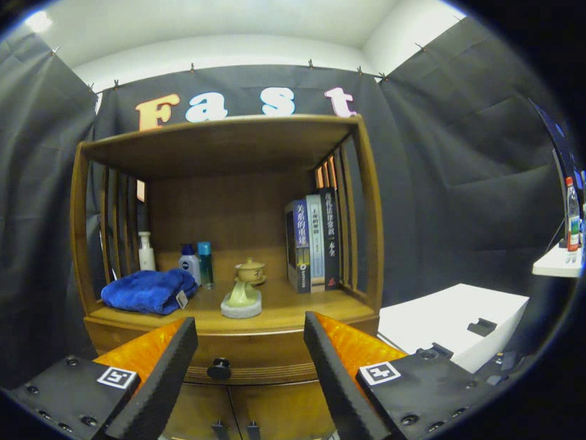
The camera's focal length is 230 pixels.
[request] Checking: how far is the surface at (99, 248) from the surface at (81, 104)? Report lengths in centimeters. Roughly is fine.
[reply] Straight line: 111 cm.
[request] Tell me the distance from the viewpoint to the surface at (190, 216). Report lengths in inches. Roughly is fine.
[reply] The depth is 28 in.
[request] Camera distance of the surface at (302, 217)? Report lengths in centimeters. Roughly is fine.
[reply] Estimated at 56 cm.
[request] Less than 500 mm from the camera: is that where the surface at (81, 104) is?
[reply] No.
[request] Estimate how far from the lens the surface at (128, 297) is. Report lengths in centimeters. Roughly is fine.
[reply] I'd estimate 36 cm.
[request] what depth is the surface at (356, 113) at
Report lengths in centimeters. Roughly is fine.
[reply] Its depth is about 122 cm.
